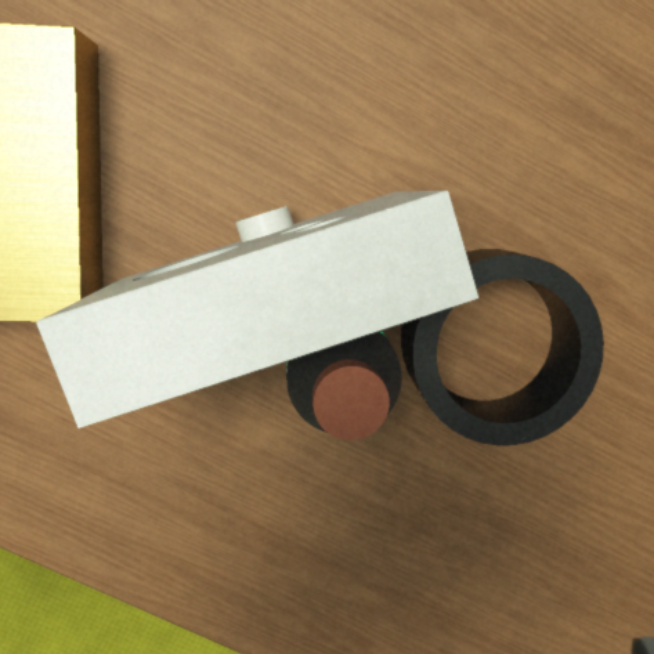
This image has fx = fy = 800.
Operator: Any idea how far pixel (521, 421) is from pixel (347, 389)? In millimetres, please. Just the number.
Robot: 140
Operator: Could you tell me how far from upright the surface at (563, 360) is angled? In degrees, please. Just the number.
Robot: 0
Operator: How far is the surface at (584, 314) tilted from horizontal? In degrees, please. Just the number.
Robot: 1
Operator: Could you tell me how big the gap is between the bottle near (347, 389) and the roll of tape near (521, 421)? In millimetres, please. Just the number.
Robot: 12
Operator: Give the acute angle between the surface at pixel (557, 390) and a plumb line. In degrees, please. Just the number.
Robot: 1
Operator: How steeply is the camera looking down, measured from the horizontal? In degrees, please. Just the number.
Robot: 80
